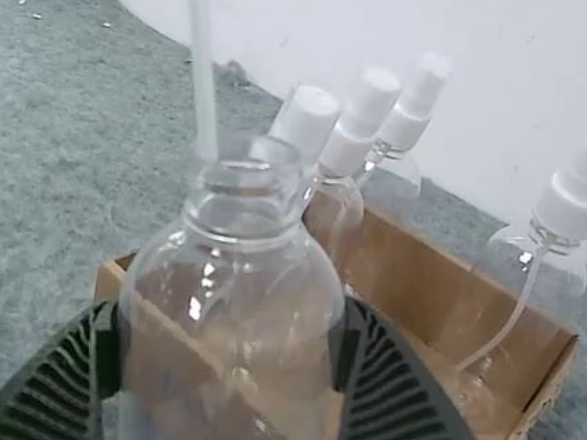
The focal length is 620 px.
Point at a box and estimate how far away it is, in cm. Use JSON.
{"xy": [401, 275], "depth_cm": 33.1}
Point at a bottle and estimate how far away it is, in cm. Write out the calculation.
Pixel: (232, 303)
Edges: (118, 327), (335, 327)
Size in pixels = 335 − 118 = 217 px
Physical size ≈ 4.1 cm
Distance from the camera = focal length × physical size ÷ size in pixels = 620 × 4.1 ÷ 217 = 11.7 cm
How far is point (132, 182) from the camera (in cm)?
40.4
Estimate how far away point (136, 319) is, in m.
0.114
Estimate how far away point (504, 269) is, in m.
0.260
